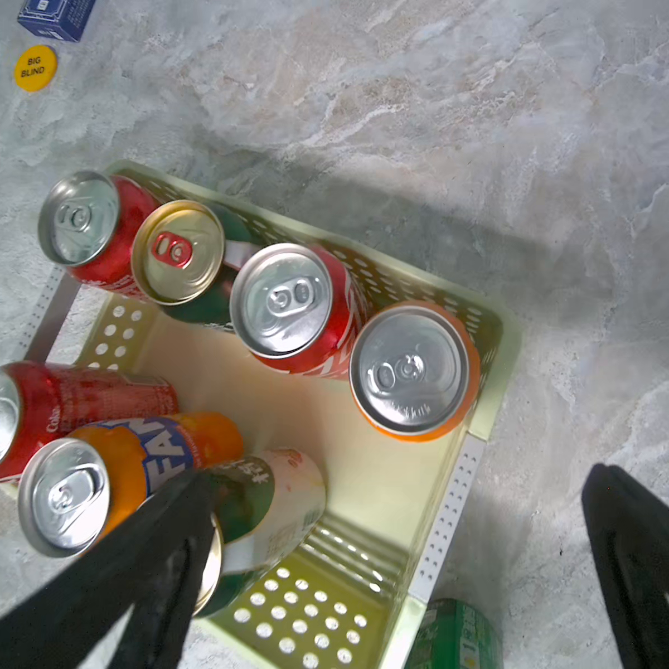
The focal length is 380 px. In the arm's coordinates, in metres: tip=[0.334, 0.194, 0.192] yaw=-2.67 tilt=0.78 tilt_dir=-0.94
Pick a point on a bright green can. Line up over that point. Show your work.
Bright green can: pixel (457, 642)
Going straight down, the gripper lands at: (435, 503)
Gap right in the picture ~ 0.007 m
Gap up in the picture ~ -0.078 m
Picture right, in the arm's axes = (cos(yaw), sin(yaw)) = (cos(-2.67), sin(-2.67)) = (-0.891, -0.454)
Picture up, in the arm's axes = (-sin(yaw), cos(yaw)) = (0.454, -0.891)
Move = gap right * picture right + gap up * picture up = 0.007 * (-0.891, -0.454) + (-0.078) * (0.454, -0.891) = (-0.042, 0.066) m
New position = tip + move = (0.334, 0.194) + (-0.042, 0.066) = (0.292, 0.260) m
Distance to move = sqrt((-0.042)**2 + 0.066**2) = 0.078 m
Lined up to begin with (within 0.02 m)? 0.078 >= 0.02, so no
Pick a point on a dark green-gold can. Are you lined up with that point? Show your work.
Dark green-gold can: pixel (193, 240)
Going straight down, the gripper lands at: (435, 503)
Gap right in the picture ~ -0.121 m
Gap up in the picture ~ 0.121 m
Picture right, in the arm's axes = (cos(yaw), sin(yaw)) = (cos(-2.67), sin(-2.67)) = (-0.891, -0.454)
Picture up, in the arm's axes = (-sin(yaw), cos(yaw)) = (0.454, -0.891)
Move = gap right * picture right + gap up * picture up = -0.121 * (-0.891, -0.454) + 0.121 * (0.454, -0.891) = (0.163, -0.053) m
New position = tip + move = (0.334, 0.194) + (0.163, -0.053) = (0.497, 0.141) m
Distance to move = sqrt(0.163**2 + (-0.053)**2) = 0.171 m
Lined up (within 0.02 m)? 0.171 >= 0.02, so no
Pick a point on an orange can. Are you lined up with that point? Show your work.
Orange can: pixel (416, 363)
Going straight down, the gripper lands at: (435, 503)
Gap right in the picture ~ -0.005 m
Gap up in the picture ~ 0.059 m
Picture right, in the arm's axes = (cos(yaw), sin(yaw)) = (cos(-2.67), sin(-2.67)) = (-0.891, -0.454)
Picture up, in the arm's axes = (-sin(yaw), cos(yaw)) = (0.454, -0.891)
Move = gap right * picture right + gap up * picture up = -0.005 * (-0.891, -0.454) + 0.059 * (0.454, -0.891) = (0.031, -0.050) m
New position = tip + move = (0.334, 0.194) + (0.031, -0.050) = (0.365, 0.144) m
Distance to move = sqrt(0.031**2 + (-0.050)**2) = 0.059 m
Lined up (within 0.02 m)? 0.059 >= 0.02, so no
